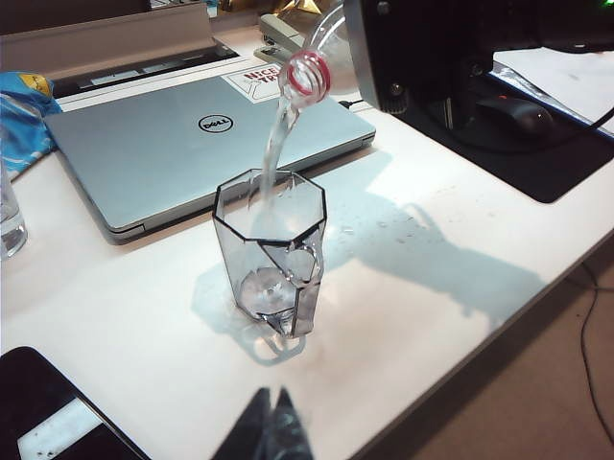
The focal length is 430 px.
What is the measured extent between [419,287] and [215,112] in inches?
12.77

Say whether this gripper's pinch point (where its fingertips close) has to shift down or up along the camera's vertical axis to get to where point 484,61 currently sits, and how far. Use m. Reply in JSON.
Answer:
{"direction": "up", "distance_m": 0.150}

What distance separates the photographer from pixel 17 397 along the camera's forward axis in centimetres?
28.1

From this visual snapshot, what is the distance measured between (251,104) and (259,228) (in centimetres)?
25.8

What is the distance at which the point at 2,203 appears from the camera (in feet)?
1.143

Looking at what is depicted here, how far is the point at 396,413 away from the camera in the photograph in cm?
30.2

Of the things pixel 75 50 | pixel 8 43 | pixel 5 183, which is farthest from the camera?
pixel 75 50

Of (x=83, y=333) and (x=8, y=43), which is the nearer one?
(x=83, y=333)

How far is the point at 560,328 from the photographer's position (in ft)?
4.154

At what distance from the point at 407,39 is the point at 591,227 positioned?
0.322m

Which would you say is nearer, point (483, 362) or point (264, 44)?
point (264, 44)

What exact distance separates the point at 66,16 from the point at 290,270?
58.7cm

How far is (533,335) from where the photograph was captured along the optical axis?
1240 mm

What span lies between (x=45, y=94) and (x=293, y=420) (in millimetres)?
474

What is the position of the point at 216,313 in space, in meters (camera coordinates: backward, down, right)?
(-0.351, 0.067, -0.080)

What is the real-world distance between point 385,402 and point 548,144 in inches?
17.01

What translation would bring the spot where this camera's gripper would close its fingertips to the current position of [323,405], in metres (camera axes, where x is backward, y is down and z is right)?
(-0.208, 0.083, 0.015)

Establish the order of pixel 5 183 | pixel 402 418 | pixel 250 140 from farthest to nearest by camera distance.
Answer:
pixel 250 140, pixel 5 183, pixel 402 418

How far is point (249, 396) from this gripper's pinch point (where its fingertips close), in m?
0.225

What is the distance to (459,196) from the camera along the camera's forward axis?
480mm

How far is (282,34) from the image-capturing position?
656 millimetres

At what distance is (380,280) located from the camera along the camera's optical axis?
387 mm

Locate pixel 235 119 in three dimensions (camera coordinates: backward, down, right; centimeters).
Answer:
(-52.3, -13.4, -9.6)

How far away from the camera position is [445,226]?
44.4cm

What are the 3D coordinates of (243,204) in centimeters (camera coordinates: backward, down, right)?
(-33.0, -2.0, -5.5)

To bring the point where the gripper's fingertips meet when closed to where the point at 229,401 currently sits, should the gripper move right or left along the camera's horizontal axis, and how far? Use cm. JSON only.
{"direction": "left", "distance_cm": 4.9}

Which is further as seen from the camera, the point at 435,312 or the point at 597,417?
the point at 597,417
